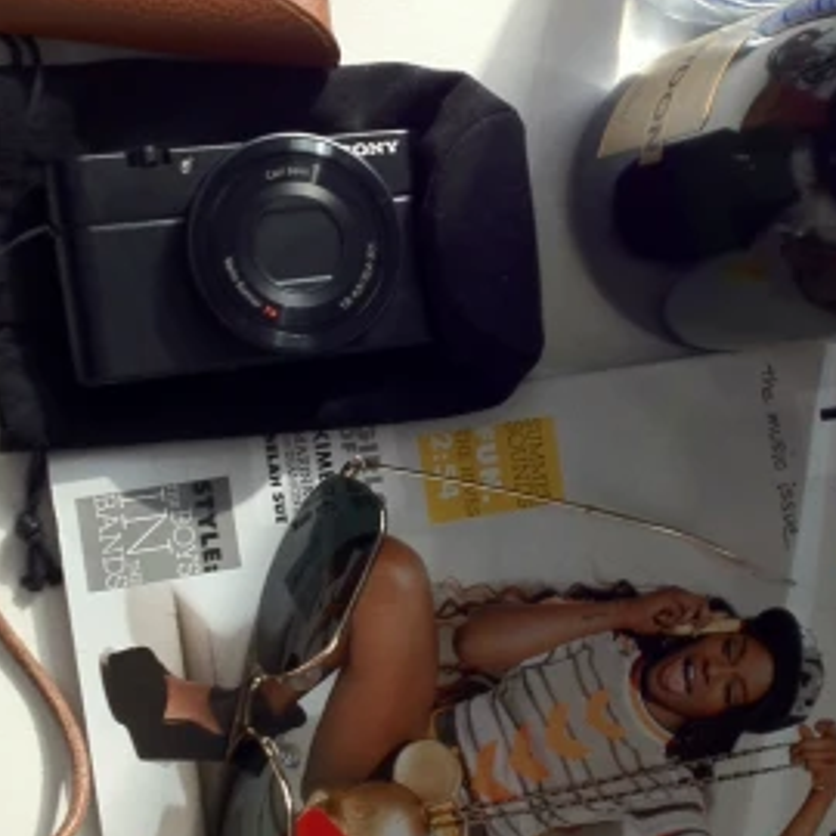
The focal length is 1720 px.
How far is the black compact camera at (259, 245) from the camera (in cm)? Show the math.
Edge pixels: (58, 274), (410, 228)
Physical size ≈ 13.1 cm
Size in pixels = √((410 - 58)² + (274 - 228)²) = 355 px
Distance from the camera = focal length × physical size / size in pixels = 1720 × 13.1 / 355 = 63.5 cm
